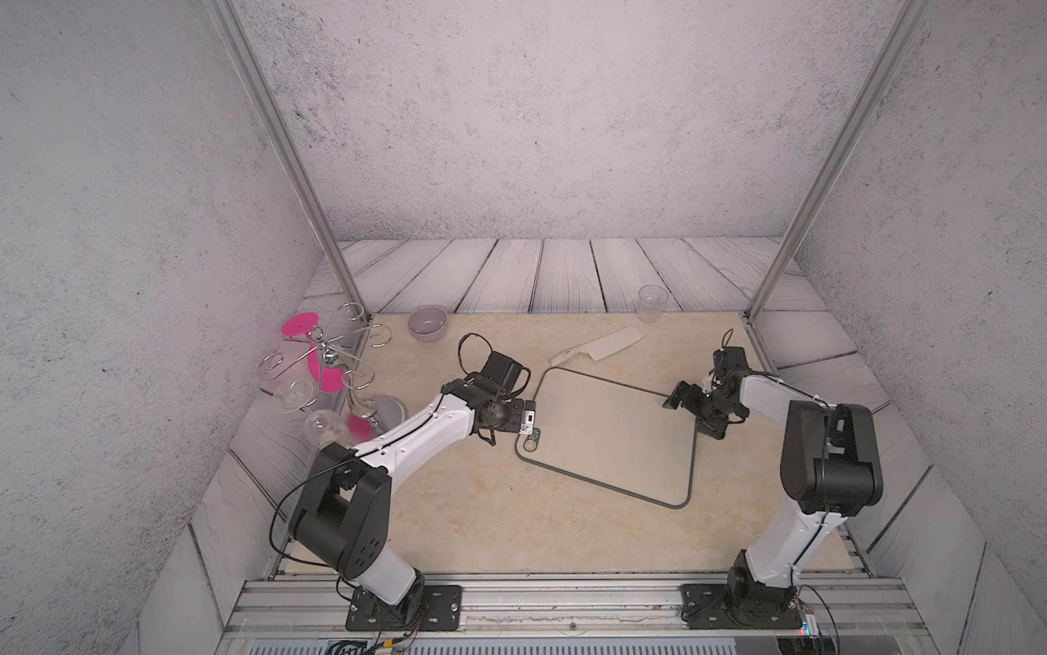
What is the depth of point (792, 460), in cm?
52.9
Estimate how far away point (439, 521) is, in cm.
85.5
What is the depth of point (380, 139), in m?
0.89
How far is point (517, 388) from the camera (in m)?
1.07
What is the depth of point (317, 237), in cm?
103.4
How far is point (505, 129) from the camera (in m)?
0.88
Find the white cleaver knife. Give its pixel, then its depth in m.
(596, 349), 1.151 m
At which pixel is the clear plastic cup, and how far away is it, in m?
(652, 297), 1.221 m
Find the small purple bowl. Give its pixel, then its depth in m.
(427, 323), 1.179 m
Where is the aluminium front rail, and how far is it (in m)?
(495, 607), 0.757 m
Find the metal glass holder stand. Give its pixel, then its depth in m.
(334, 345), 0.783 m
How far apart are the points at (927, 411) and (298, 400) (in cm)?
109.9
